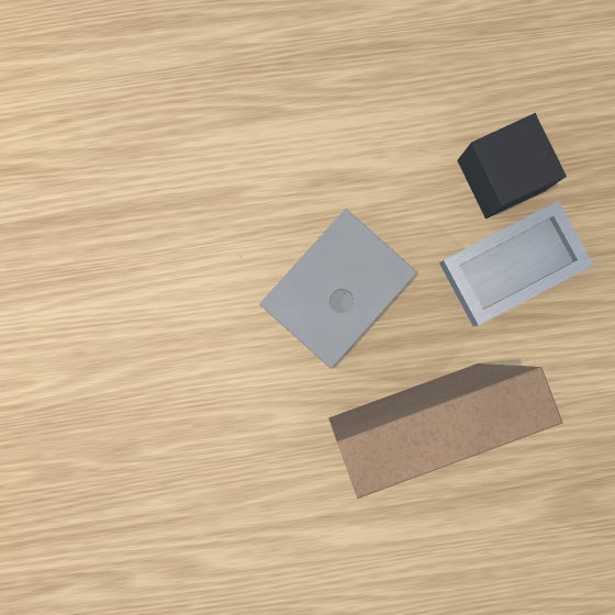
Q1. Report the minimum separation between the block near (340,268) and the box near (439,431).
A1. 1in.

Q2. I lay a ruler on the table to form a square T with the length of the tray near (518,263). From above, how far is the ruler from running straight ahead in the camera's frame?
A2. 28 deg.

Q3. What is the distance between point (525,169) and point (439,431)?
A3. 7in.

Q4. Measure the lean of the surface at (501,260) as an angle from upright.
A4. 90 deg.

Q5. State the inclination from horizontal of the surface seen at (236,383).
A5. 0 deg.

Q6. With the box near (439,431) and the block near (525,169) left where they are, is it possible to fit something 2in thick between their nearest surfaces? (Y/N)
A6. Y.

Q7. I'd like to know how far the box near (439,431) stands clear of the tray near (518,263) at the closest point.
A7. 1in.

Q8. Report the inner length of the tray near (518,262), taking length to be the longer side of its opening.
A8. 3in.

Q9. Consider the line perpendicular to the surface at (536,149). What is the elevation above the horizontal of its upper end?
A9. 90 deg.

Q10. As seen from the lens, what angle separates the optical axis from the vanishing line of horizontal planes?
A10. 86 deg.

